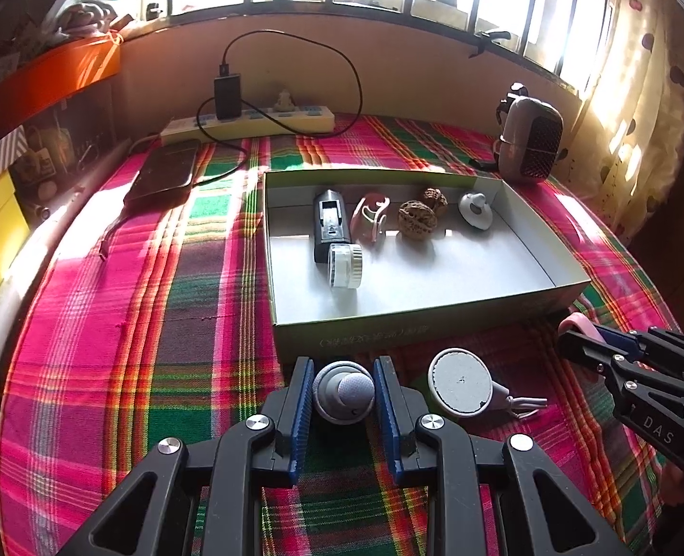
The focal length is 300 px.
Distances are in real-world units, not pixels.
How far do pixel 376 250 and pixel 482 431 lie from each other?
0.144 metres

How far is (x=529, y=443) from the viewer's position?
0.060m

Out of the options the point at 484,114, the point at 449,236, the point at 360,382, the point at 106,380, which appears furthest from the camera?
the point at 484,114

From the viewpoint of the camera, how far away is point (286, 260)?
202 millimetres

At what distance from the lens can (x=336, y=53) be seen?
41.0cm

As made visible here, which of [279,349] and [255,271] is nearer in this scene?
[279,349]

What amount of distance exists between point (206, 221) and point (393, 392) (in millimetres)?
208

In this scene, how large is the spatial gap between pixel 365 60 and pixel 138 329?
0.531 metres

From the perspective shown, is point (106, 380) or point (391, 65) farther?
point (391, 65)

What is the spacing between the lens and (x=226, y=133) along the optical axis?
358 millimetres

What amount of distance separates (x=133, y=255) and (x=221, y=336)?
0.117 meters

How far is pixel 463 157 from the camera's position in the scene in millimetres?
405

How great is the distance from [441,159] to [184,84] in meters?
0.452

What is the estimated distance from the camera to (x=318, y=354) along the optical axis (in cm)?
15.0

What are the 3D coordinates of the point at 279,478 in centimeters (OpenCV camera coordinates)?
(-1.6, 5.1, 6.2)

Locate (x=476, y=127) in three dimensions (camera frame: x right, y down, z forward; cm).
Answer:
(29.7, -33.7, 54.9)

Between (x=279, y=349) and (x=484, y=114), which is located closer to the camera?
(x=279, y=349)

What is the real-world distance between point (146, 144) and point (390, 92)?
43.9 centimetres

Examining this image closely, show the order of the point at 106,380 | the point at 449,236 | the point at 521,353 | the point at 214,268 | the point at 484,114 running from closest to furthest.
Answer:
1. the point at 106,380
2. the point at 521,353
3. the point at 214,268
4. the point at 449,236
5. the point at 484,114

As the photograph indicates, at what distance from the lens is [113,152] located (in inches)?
14.03

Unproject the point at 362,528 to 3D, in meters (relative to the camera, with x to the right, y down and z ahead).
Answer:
(0.009, 0.111, 0.096)

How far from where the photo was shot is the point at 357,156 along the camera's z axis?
34.1 cm

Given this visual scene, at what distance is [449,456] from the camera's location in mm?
61
